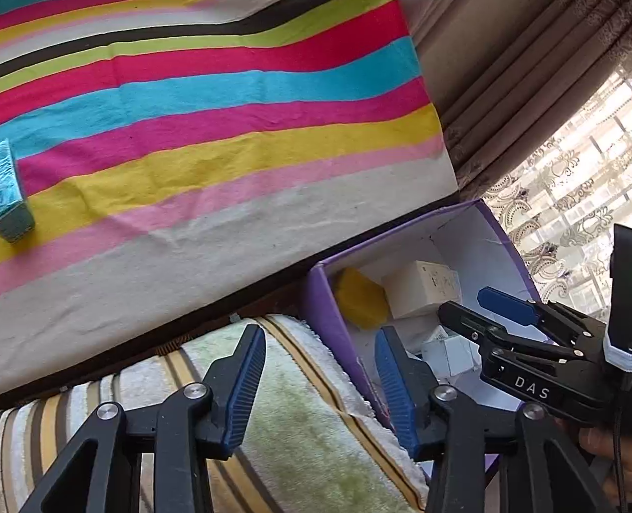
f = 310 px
(1) Depth to the spot at pixel (471, 346), please. In cm, please. Leave out the unit.
Solution: 29.3
(2) How far off is the spot at pixel (74, 401) from whoever took this picture (cm)? Leave out the unit.
Solution: 11.1
(3) From where this photo was taken, how far away is the green-and-tan striped plush cushion at (304, 482) (cm)? Leave out the unit.
Solution: 10.4
(4) Can you tell how far the tabletop at (204, 116) is from the camera (cm)? Leave out the unit.
Solution: 24.7
(5) Give me the range from the camera to the spot at pixel (412, 32). In cm, please. Leave out the unit.
Solution: 40.2
(6) Camera-to-spot at pixel (502, 442) range (cm)? Leave out the unit.
Solution: 5.7
(7) Is distance camera to the spot at pixel (96, 255) smaller than 10 centimeters?
Solution: nope
(8) Let me check the distance from the spot at pixel (412, 32) to the green-and-tan striped plush cushion at (304, 482). In cm, please. Leave out the unit.
Solution: 58.2
